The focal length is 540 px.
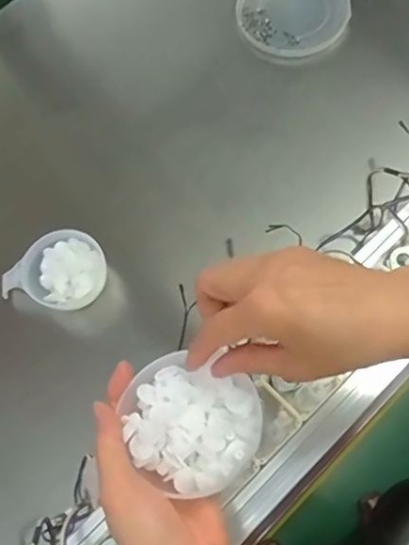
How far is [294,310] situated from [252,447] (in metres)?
0.103

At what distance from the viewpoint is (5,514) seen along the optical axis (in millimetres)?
1207

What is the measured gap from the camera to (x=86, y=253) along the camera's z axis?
0.674 metres

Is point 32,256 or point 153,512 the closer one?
point 153,512

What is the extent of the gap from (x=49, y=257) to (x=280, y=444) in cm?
38.0

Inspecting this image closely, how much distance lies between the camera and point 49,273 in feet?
2.207

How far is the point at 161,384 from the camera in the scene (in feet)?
1.195

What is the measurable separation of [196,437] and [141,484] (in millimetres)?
48

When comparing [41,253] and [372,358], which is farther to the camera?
[41,253]

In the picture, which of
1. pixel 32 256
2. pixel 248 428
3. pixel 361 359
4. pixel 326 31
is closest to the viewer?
pixel 361 359

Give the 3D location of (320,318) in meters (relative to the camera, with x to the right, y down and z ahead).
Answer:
(0.062, 0.025, 0.287)

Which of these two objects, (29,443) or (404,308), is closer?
(404,308)

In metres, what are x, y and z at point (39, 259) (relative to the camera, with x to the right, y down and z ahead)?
(-0.195, -0.013, 0.671)

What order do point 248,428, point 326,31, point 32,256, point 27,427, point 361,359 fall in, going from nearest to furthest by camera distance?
point 361,359, point 248,428, point 32,256, point 326,31, point 27,427

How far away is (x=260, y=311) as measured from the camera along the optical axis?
0.985ft

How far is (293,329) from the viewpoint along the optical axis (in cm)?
29.4

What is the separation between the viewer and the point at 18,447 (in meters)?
1.222

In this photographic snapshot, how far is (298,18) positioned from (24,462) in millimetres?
1051

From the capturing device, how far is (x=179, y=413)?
0.350m

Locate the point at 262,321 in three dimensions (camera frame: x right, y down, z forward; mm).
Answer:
(33, 28, 302)

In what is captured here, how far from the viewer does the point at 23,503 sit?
1235mm
